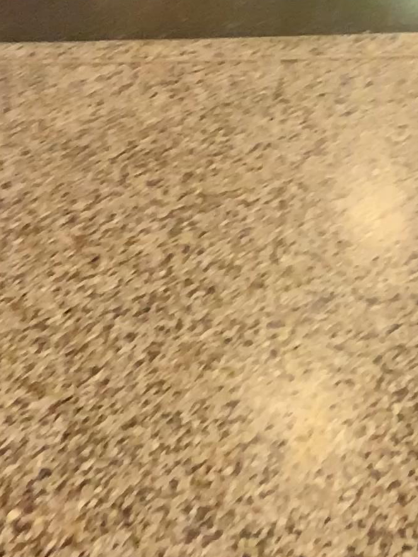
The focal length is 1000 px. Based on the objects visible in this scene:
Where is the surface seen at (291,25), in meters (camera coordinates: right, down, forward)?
(0.31, -0.92, 3.75)

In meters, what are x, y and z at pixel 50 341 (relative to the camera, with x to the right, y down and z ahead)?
(-0.36, 0.15, 2.35)

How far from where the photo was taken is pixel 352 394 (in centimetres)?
202

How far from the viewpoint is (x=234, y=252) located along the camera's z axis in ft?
8.30

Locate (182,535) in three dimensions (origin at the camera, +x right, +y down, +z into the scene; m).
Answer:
(-0.05, 0.47, 1.79)

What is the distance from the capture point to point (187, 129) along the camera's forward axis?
3150 millimetres

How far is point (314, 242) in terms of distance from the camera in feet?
8.23

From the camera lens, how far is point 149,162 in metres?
3.01

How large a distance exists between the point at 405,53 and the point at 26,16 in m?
1.67

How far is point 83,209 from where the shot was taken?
9.33ft

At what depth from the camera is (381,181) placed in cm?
270

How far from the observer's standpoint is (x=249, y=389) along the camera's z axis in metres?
2.09

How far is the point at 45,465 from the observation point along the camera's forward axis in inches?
79.3
